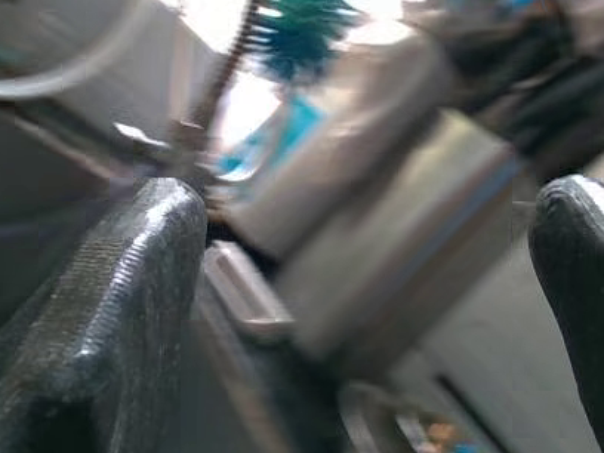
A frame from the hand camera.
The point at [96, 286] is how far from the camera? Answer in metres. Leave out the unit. 0.068
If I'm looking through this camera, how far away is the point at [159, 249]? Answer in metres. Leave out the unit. 0.080
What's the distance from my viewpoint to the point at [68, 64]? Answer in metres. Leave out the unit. 0.432
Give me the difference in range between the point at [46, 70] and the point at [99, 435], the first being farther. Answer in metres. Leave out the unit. 0.362
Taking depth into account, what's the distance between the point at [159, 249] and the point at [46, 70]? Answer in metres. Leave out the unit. 0.400
